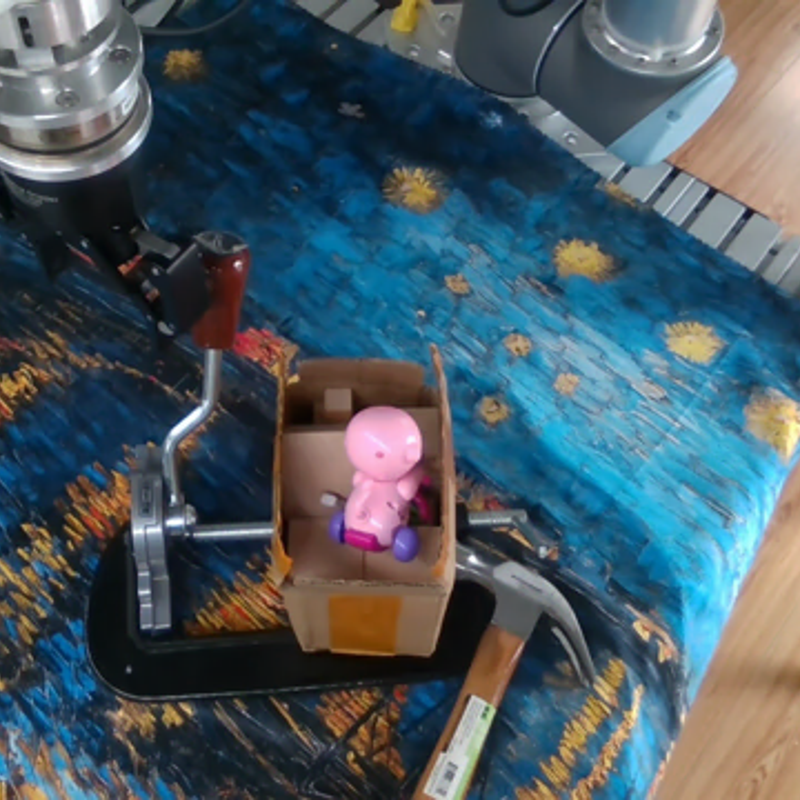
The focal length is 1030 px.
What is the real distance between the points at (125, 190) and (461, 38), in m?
0.577
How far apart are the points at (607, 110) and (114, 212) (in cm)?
52.4
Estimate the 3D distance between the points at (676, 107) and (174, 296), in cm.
51.0
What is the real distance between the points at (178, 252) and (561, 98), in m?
0.515
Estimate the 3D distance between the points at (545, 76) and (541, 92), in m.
0.022
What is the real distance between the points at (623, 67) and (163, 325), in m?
0.472
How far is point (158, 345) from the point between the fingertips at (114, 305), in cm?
5.1
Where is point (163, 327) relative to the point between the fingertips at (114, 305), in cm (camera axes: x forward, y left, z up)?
-4.4, -3.7, -1.7
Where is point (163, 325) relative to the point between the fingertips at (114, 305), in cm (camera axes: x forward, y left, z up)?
-4.6, -3.7, -1.6
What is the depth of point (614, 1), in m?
0.806
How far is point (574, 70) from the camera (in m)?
0.892
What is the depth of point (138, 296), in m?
0.582
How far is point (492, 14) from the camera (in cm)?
92.8
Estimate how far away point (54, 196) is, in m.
0.509
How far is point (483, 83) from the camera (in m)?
0.993
